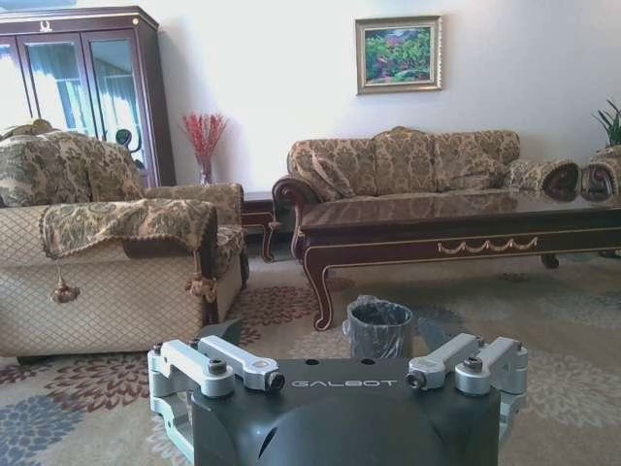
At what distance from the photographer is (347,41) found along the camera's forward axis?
3.42 metres

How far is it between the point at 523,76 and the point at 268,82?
234.6cm

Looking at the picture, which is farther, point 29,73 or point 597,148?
point 597,148

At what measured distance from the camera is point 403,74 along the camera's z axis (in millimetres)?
3486

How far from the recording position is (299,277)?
2597mm

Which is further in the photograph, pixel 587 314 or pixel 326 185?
pixel 326 185

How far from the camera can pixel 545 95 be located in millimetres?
3518

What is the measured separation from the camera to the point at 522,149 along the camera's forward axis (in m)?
3.61

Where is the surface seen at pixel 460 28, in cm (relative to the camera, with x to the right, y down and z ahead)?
(133.0, -188.3, 341.1)

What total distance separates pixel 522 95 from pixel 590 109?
0.66m

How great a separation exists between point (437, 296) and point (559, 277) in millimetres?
818

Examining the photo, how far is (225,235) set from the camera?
1896 millimetres

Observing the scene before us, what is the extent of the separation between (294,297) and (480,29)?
3.00 metres

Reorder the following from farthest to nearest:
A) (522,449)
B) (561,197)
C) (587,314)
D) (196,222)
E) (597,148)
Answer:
(597,148)
(561,197)
(587,314)
(196,222)
(522,449)

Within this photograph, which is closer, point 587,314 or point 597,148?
point 587,314

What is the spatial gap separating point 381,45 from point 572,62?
176.3 cm

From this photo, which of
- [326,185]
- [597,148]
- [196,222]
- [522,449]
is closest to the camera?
[522,449]

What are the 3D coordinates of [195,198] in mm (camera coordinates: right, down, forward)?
(-670, -225, 2186)

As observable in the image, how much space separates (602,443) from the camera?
1.01 m

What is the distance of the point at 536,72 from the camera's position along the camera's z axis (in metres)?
3.48

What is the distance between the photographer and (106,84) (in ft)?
10.43

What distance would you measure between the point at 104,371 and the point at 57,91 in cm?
278.0

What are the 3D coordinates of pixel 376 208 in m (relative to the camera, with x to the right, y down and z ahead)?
(0.351, -0.162, 2.086)
